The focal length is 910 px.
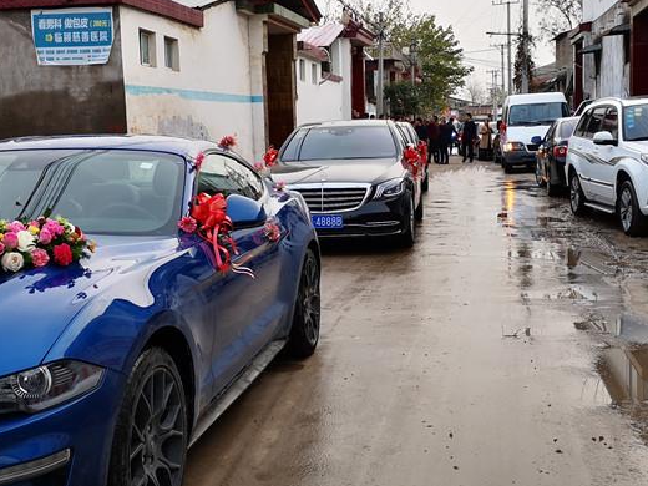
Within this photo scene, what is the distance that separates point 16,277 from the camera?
336cm

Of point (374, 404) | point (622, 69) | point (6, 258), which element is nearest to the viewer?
point (6, 258)

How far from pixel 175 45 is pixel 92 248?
48.8ft

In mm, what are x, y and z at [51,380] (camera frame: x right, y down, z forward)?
(-850, 430, 2822)

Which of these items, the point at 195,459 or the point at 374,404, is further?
the point at 374,404

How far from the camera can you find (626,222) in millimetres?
12153

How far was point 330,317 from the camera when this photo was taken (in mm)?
7658

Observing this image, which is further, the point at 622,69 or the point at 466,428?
the point at 622,69

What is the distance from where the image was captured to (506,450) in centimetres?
442

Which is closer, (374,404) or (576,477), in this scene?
(576,477)

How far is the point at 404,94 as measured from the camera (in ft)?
176

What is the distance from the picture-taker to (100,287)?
3325 millimetres

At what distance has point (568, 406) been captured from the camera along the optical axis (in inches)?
201

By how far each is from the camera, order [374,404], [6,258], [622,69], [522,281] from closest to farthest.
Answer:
1. [6,258]
2. [374,404]
3. [522,281]
4. [622,69]

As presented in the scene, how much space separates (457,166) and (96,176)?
29201 mm

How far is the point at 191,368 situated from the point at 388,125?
952cm

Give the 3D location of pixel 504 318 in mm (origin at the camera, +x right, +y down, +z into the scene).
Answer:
(1440, 605, 7356)

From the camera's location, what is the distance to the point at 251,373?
4978mm

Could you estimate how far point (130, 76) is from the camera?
15.7 meters

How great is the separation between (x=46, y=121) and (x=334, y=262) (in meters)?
7.49

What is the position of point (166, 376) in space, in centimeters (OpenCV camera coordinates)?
(-62, 53, 356)

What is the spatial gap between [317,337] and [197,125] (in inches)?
526

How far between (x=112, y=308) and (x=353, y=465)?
1.60 metres
